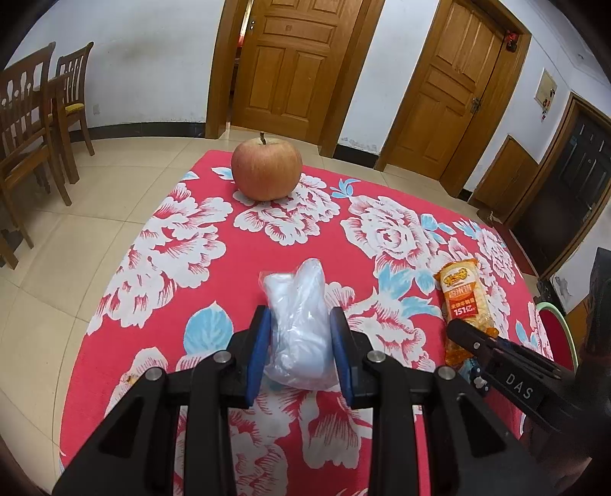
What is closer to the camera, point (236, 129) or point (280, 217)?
point (280, 217)

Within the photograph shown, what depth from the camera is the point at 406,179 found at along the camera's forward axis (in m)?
1.818

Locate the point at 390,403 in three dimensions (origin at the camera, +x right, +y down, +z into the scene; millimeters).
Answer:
(25, 43, 54)

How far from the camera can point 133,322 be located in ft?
0.395

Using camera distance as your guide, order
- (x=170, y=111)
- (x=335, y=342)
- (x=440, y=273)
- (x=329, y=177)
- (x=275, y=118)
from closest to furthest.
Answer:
(x=335, y=342), (x=440, y=273), (x=329, y=177), (x=170, y=111), (x=275, y=118)

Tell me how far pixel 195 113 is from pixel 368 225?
5.644 feet

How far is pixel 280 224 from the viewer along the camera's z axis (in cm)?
21.6

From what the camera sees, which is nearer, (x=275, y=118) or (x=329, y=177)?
(x=329, y=177)

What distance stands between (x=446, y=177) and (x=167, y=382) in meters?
2.557

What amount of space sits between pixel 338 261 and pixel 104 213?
1.216m

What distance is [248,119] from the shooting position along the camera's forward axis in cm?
171.4

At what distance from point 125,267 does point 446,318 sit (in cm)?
27.9

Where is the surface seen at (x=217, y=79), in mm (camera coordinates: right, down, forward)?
(-576, -1171, 1194)

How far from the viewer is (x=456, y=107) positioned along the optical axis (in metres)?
1.461

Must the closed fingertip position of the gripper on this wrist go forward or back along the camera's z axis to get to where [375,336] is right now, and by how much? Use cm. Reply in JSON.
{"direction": "forward", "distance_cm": 2.8}

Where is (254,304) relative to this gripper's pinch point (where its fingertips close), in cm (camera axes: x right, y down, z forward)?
(-3.3, 0.1, 2.5)

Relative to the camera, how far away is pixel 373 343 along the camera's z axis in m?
0.154

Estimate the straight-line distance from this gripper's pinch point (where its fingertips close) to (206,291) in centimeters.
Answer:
7.0

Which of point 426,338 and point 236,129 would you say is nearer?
point 426,338

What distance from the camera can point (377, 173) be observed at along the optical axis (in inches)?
67.18

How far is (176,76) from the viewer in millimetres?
1109

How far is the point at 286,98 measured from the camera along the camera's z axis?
1553mm

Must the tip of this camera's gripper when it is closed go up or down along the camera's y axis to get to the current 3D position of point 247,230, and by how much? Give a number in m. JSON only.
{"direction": "up", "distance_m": 0.054}

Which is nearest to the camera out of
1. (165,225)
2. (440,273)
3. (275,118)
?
(165,225)

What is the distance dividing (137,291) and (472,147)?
8.048ft

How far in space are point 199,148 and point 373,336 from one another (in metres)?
1.646

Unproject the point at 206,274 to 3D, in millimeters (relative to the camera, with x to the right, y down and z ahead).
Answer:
(-70, 16, 162)
